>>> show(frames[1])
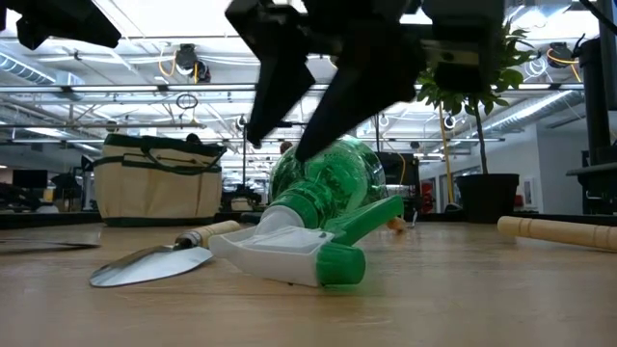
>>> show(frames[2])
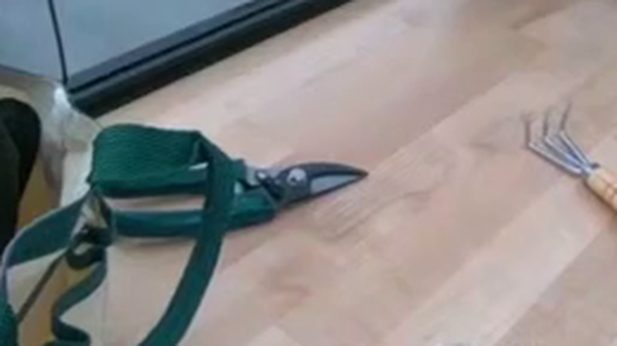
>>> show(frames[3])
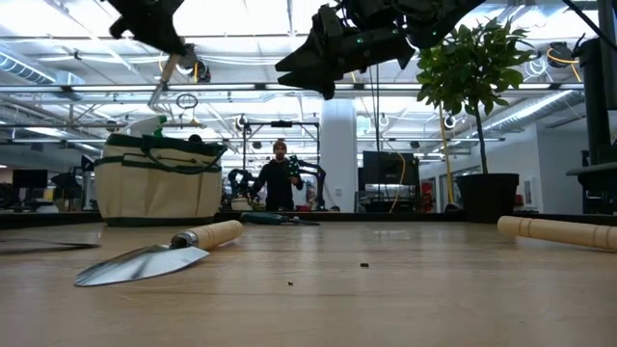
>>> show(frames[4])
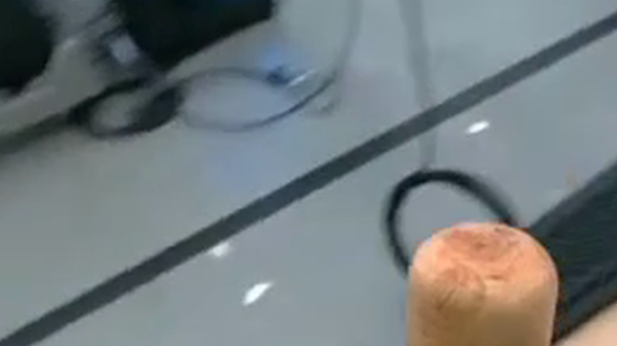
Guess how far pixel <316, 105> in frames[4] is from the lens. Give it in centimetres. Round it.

222 centimeters

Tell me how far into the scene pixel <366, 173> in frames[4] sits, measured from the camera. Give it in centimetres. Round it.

195 centimeters

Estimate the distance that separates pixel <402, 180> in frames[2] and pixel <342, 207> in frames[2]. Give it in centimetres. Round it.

5 centimeters

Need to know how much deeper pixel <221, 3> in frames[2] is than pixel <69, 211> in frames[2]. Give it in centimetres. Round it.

221 centimeters

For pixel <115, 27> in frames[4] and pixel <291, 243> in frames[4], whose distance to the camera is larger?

Pixel <115, 27> in frames[4]

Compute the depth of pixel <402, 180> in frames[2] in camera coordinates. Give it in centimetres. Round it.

51 centimeters

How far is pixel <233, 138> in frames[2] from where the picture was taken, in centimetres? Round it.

53 centimeters

